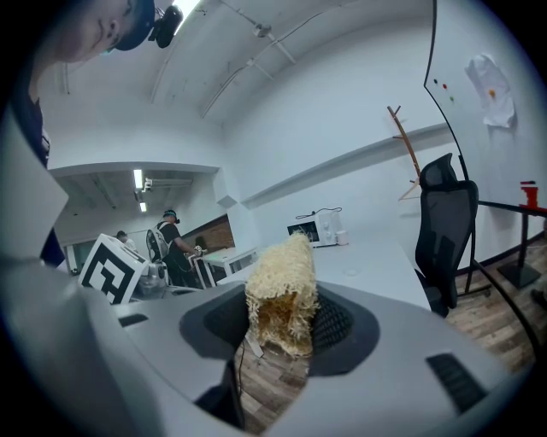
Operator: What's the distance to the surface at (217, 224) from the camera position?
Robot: 290 cm
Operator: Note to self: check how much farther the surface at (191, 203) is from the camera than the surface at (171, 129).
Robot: 219 cm
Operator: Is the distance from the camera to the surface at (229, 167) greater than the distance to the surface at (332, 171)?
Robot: yep
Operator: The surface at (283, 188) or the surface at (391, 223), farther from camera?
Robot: the surface at (283, 188)
